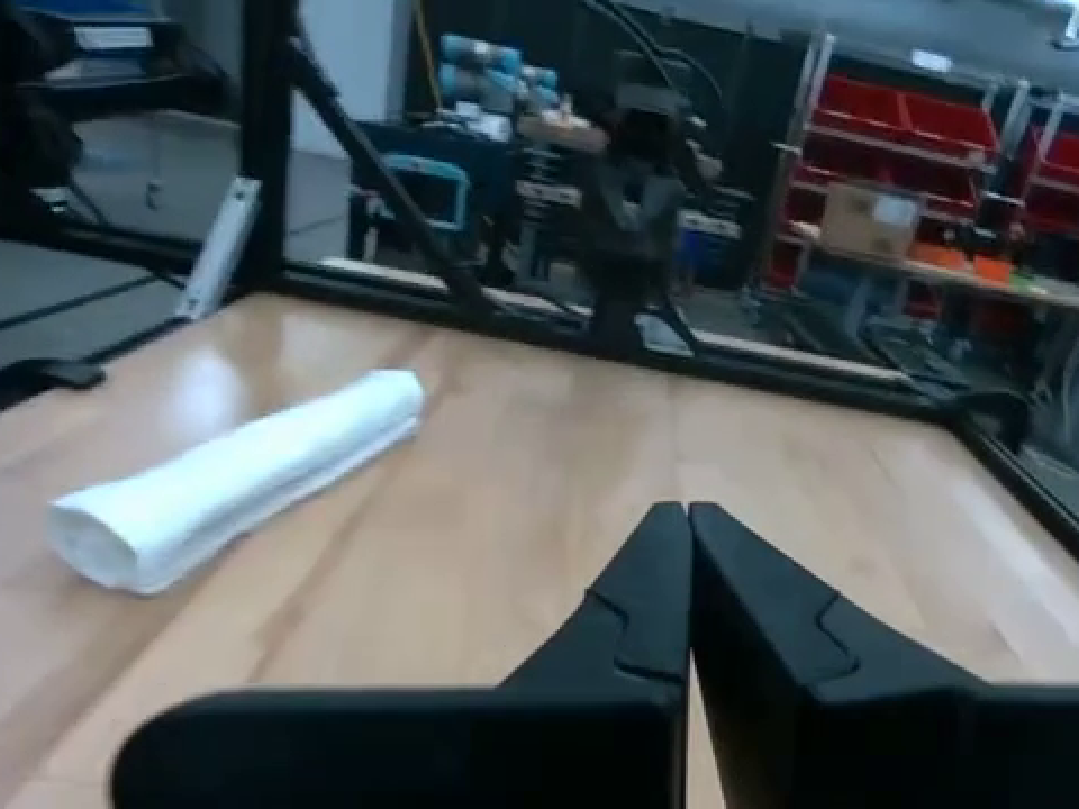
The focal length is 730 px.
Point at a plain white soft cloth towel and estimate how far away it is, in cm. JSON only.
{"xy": [147, 526], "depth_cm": 31.2}
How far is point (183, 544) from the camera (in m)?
0.33
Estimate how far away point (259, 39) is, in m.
0.61
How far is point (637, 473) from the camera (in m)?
0.52
